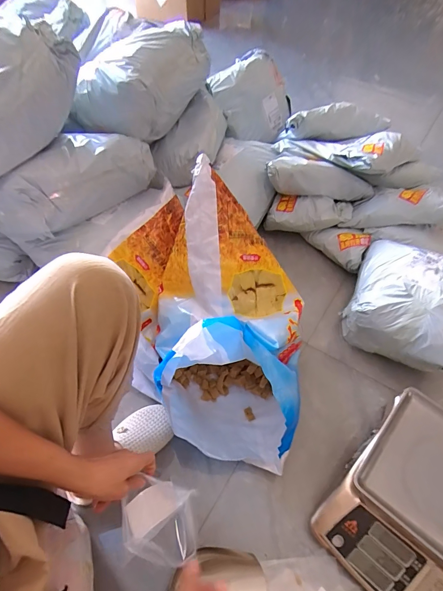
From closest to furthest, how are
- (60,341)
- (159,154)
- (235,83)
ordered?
(60,341)
(159,154)
(235,83)

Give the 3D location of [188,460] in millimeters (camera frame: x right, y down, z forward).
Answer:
(-68, 339, 670)

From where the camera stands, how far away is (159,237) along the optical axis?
0.81m

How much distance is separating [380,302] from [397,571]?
0.48m

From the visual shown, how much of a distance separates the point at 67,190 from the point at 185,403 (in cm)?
52.2

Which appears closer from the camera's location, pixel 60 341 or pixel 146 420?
pixel 60 341

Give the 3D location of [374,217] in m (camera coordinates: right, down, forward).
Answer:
(0.416, -0.210, 0.951)

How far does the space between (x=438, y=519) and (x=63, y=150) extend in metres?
1.02

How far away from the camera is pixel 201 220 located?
2.289ft

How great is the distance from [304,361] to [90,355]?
0.56 meters

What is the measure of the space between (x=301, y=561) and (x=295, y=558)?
12mm

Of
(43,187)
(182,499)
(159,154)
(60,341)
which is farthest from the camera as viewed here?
(159,154)

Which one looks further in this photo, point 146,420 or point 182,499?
point 146,420

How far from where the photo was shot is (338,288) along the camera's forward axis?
3.117 ft

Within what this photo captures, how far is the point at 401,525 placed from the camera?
1.788ft

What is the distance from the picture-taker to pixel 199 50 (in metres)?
0.87

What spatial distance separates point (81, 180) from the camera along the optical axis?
0.74m

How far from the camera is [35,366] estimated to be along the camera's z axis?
37.9 cm

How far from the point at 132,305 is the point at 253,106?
3.091ft

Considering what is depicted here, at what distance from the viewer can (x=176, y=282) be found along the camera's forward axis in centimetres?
73.0

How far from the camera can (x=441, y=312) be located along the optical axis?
28.20 inches

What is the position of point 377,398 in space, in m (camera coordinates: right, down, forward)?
(0.354, 0.236, 0.765)

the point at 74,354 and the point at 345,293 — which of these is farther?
the point at 345,293
